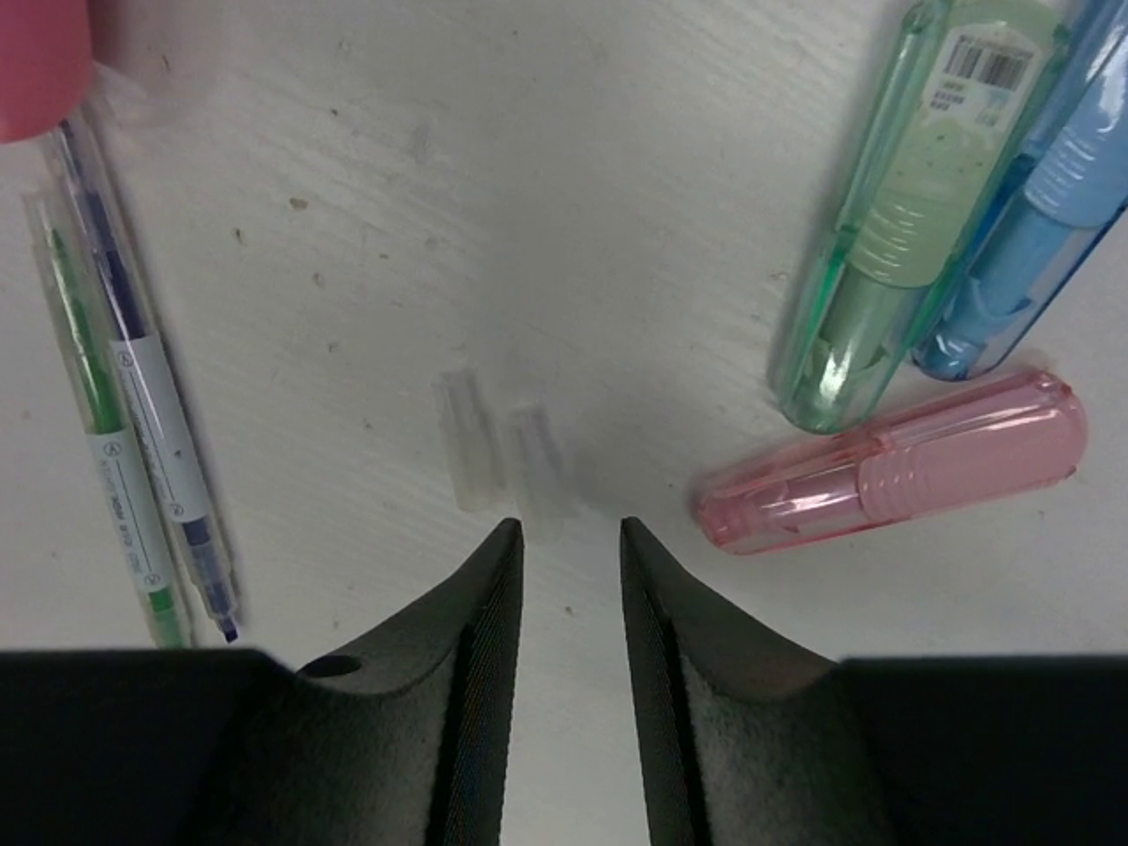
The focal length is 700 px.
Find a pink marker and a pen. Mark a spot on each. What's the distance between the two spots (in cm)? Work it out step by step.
Pink marker: at (1009, 436), depth ≈ 14.9 cm
Pen: at (76, 159), depth ≈ 13.7 cm
Offset across the image ≈ 20.2 cm
Depth offset = 14.9 - 13.7 = 1.2 cm
Distance = √(offset across the image² + depth offset²) = √(20.2² + 1.2²) = 20.2 cm
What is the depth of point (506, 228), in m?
0.143
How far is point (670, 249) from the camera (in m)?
0.144
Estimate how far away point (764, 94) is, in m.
0.130
